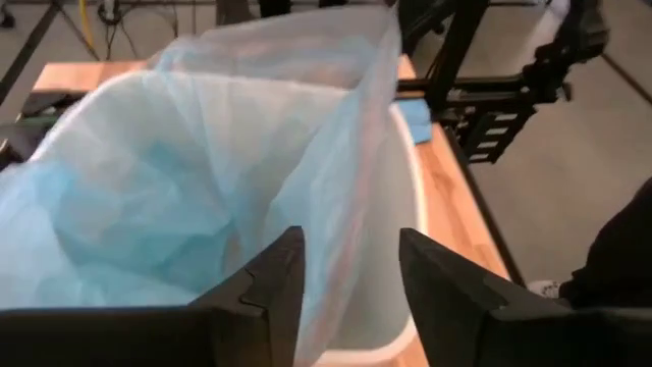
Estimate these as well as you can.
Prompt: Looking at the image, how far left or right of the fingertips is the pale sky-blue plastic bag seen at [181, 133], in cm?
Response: Left by 12.1 centimetres

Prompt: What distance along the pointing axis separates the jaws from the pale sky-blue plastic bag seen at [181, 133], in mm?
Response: Approximately 150 millimetres

